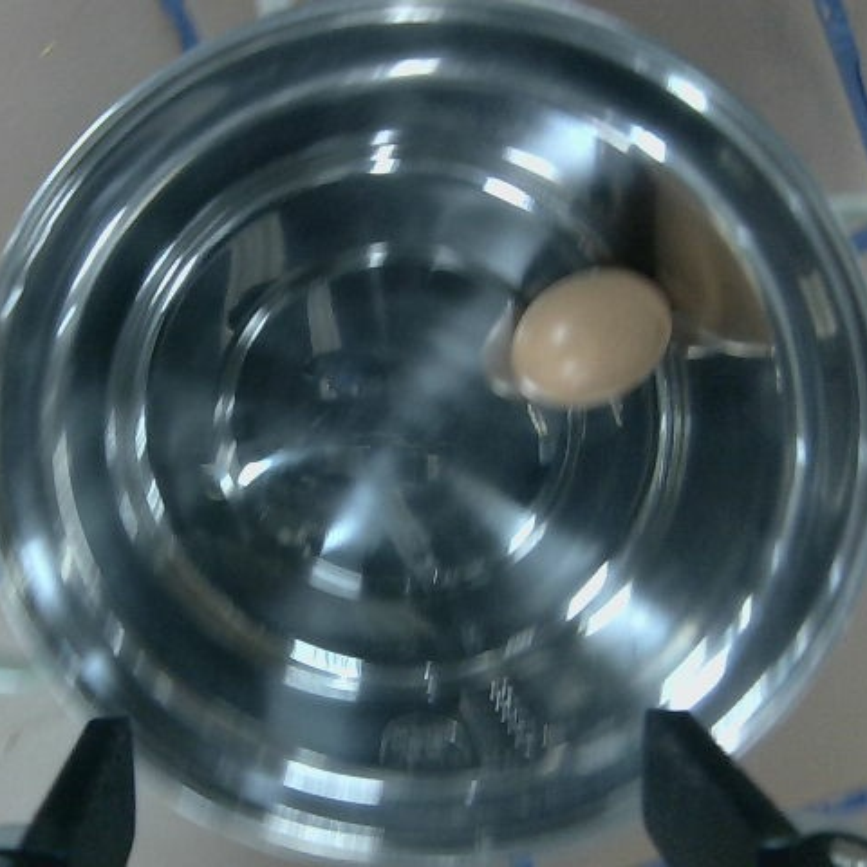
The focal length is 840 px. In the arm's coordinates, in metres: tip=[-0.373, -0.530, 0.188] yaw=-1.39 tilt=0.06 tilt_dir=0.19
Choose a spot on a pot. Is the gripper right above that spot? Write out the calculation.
Pot: at (387, 600)
Going straight down, the gripper lands at: (355, 570)
Offset right in the image ≈ 0.011 m
Offset up in the image ≈ -0.011 m
Image right, in the arm's axes = (cos(yaw), sin(yaw)) = (cos(-1.39), sin(-1.39)) = (0.180, -0.984)
Image up, in the arm's axes = (-sin(yaw), cos(yaw)) = (0.984, 0.180)
Move = offset right × image right + offset up × image up = 0.011 × (0.180, -0.984) + (-0.011) × (0.984, 0.180) = (-0.009, -0.013) m
Target = tip + move = (-0.373, -0.530) + (-0.009, -0.013) = (-0.382, -0.543) m
Distance to move = √((-0.009)² + (-0.013)²) = 0.016 m
Lined up (within 0.02 m)? 0.016 < 0.02, so yes
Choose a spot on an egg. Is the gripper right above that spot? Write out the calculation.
Egg: at (591, 335)
Going straight down, the gripper lands at: (355, 570)
Offset right in the image ≈ 0.077 m
Offset up in the image ≈ 0.082 m
Image right, in the arm's axes = (cos(yaw), sin(yaw)) = (cos(-1.39), sin(-1.39)) = (0.180, -0.984)
Image up, in the arm's axes = (-sin(yaw), cos(yaw)) = (0.984, 0.180)
Move = offset right × image right + offset up × image up = 0.077 × (0.180, -0.984) + 0.082 × (0.984, 0.180) = (0.095, -0.061) m
Target = tip + move = (-0.373, -0.530) + (0.095, -0.061) = (-0.278, -0.591) m
Distance to move = √(0.095² + (-0.061)²) = 0.113 m
Lined up (within 0.02 m)? 0.113 ≥ 0.02, so no
